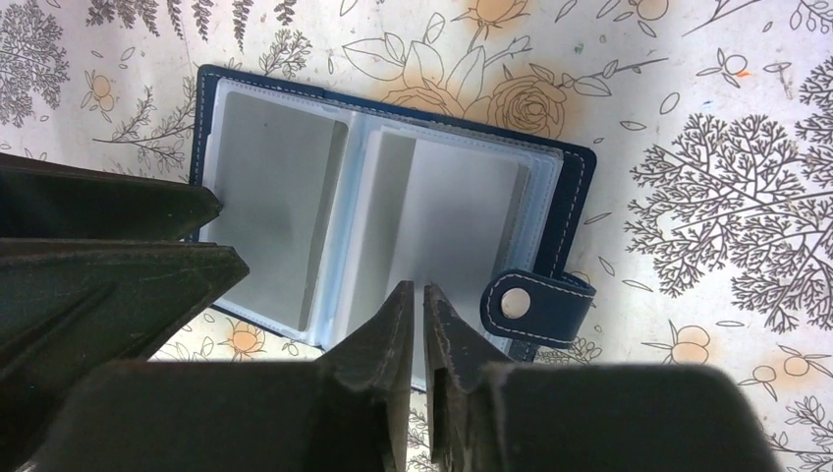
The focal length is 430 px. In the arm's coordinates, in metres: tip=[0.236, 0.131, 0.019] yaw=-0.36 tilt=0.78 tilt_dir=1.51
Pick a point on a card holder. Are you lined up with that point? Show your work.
Card holder: pixel (374, 196)
Spot straight below the gripper: (418, 293)
Offset right in the image ≈ -0.018 m
Offset up in the image ≈ 0.033 m
Image right, in the arm's axes = (cos(yaw), sin(yaw)) = (cos(-0.36), sin(-0.36)) = (0.936, -0.352)
Image up, in the arm's axes = (-sin(yaw), cos(yaw)) = (0.352, 0.936)
Move = offset right * image right + offset up * image up = -0.018 * (0.936, -0.352) + 0.033 * (0.352, 0.936) = (-0.005, 0.037) m
Goal = tip + move = (0.236, 0.131) + (-0.005, 0.037) = (0.231, 0.168) m
Length of the move = sqrt((-0.005)^2 + 0.037^2) = 0.037 m
Lined up (within 0.02 m)? 0.037 >= 0.02, so no
